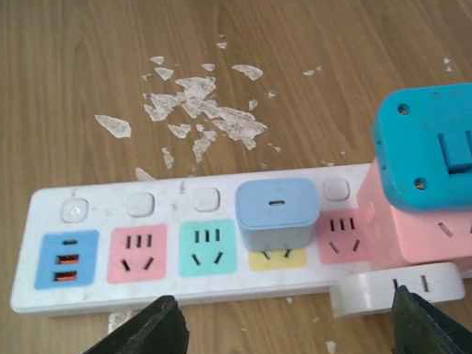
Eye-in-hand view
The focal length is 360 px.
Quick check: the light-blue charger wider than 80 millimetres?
no
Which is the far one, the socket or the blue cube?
the socket
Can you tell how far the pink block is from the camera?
approx. 165 millimetres
